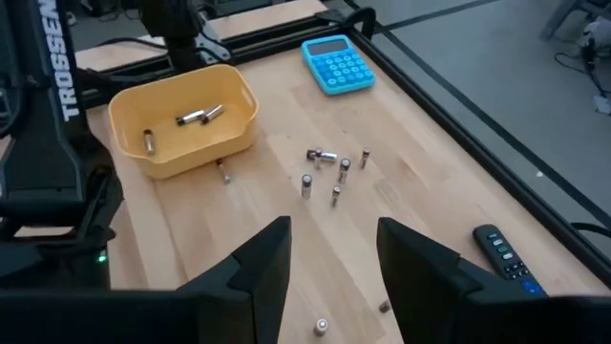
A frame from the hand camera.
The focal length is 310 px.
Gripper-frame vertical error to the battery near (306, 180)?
Go 4.1 inches down.

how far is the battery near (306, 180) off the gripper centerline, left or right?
Best guess: 0.5 inches left.

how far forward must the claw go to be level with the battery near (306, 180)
11.9 inches from the fingertips.

